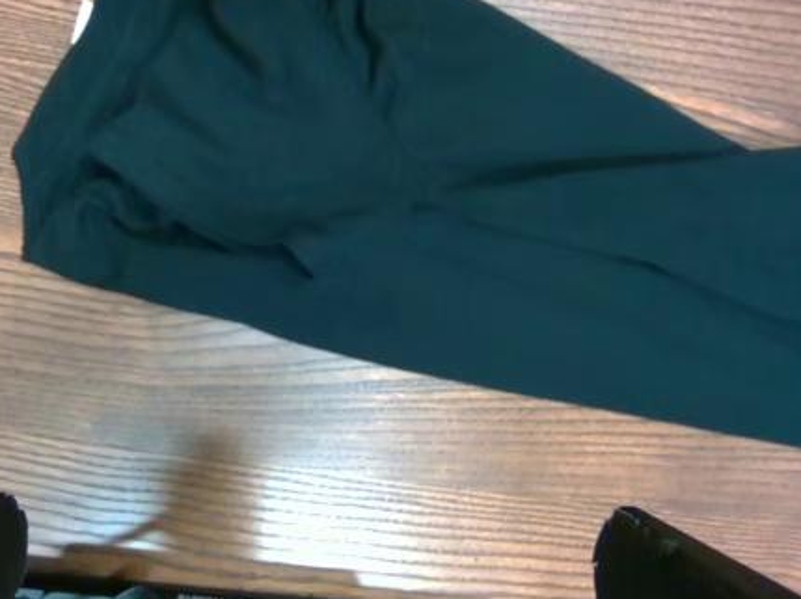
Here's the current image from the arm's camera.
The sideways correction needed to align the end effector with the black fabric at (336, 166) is 0.012 m right.
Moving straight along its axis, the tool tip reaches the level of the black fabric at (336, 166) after 0.299 m.
